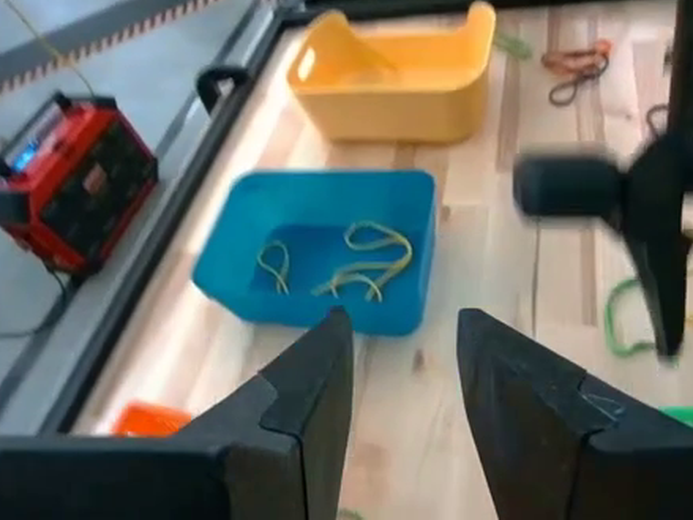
forward gap from the jaw tips along the approach axis to the yellow basket at pixel <374, 98> ... 16.1 in
the orange basket at pixel <150, 419> distance from fingertips ... 12.3 in
L/R offset from the gripper to the blue basket at pixel <297, 209> ... Left: 2.8 in
tool-frame up/down offset to the yellow basket at pixel <374, 98> ... Up: 0.6 in
